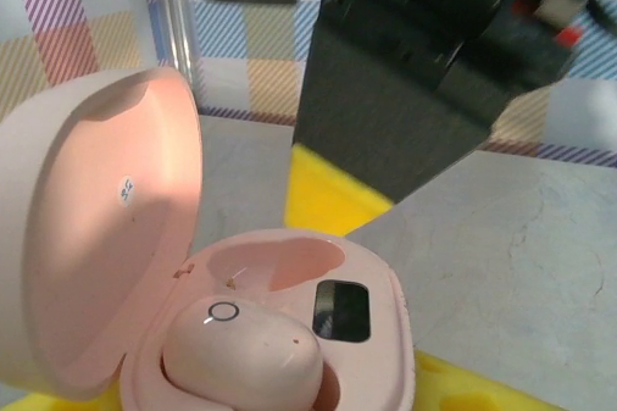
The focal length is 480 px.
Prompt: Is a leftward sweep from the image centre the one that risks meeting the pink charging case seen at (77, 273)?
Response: yes

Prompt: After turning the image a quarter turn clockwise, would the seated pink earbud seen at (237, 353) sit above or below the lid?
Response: below

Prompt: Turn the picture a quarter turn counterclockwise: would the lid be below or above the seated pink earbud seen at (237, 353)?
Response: below

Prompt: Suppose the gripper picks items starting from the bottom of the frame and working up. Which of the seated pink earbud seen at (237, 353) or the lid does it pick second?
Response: the lid

